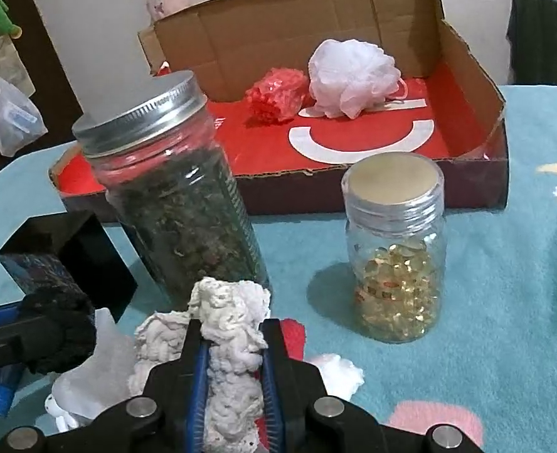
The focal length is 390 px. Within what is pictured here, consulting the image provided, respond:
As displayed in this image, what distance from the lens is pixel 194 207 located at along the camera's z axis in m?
0.154

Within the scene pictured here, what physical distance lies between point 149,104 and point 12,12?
1.702 m

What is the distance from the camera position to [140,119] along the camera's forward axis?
0.127m

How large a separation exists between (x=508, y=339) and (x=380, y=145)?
7.83 inches

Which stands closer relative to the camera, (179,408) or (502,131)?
(179,408)

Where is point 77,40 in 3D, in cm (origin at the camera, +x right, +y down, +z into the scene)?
(-85.1, -82.6, 138.4)

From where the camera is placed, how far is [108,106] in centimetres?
14.8

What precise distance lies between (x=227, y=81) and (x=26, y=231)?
34.2cm

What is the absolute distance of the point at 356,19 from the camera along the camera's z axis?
1.279ft

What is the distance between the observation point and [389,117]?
1.155 ft

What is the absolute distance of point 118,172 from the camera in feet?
0.453

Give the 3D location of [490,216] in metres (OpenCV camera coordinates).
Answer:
(0.135, -0.007, 0.220)

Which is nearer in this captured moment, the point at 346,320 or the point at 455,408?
the point at 455,408

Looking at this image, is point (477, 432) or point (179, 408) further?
point (477, 432)

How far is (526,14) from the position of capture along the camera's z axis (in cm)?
84.2

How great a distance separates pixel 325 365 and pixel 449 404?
0.058 m

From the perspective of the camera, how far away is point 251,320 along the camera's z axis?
10.7 cm
